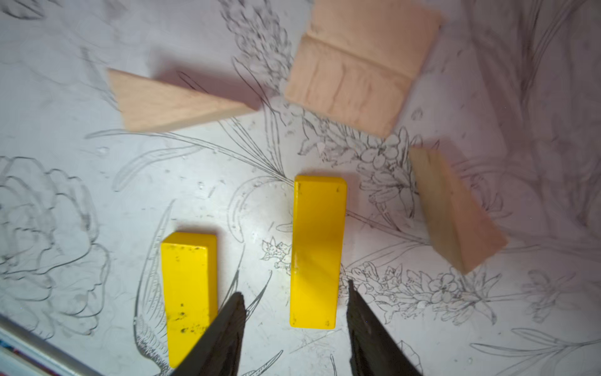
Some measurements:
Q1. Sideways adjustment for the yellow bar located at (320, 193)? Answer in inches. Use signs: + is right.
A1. 0.5

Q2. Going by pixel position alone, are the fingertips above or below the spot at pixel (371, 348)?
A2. above

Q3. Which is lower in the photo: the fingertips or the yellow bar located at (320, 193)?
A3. the fingertips

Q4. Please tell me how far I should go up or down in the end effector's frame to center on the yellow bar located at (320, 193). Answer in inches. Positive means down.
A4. -1.2

